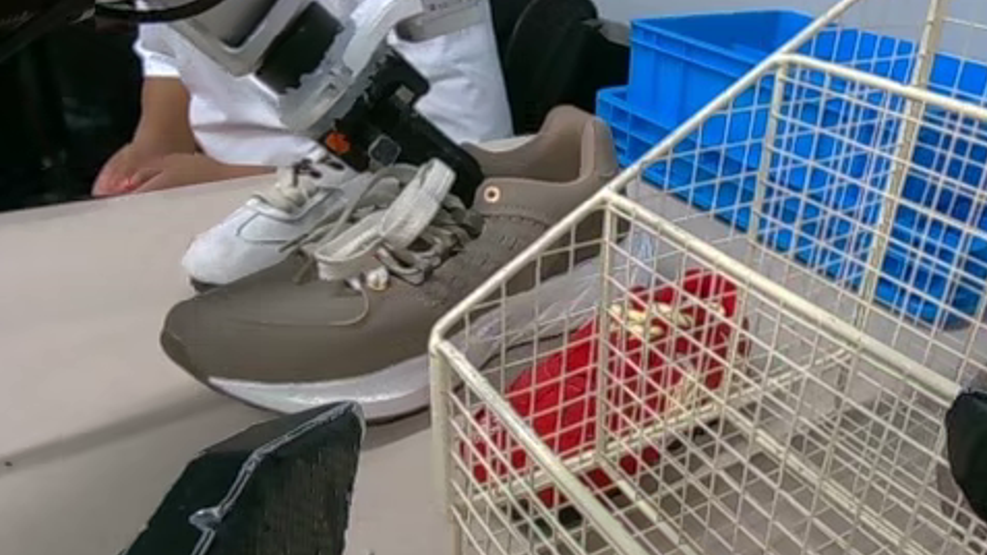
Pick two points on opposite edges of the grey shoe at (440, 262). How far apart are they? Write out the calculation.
Physical size ≈ 21.5 cm
Edge pixels: (237, 397), (614, 148)
Apparent size = √((614 - 237)² + (397 - 148)²) = 452 px
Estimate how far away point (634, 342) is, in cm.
34.4
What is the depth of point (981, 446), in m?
0.092
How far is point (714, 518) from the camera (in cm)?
33.3
